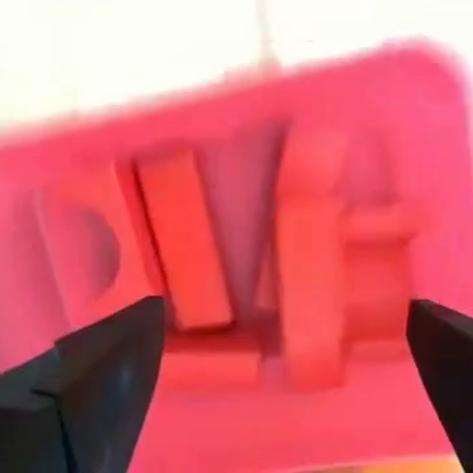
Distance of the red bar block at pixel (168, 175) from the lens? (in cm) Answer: Around 16.9 cm.
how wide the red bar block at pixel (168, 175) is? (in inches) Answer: The red bar block at pixel (168, 175): about 0.9 in.
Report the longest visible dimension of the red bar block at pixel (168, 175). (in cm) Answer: 7.1 cm or so.
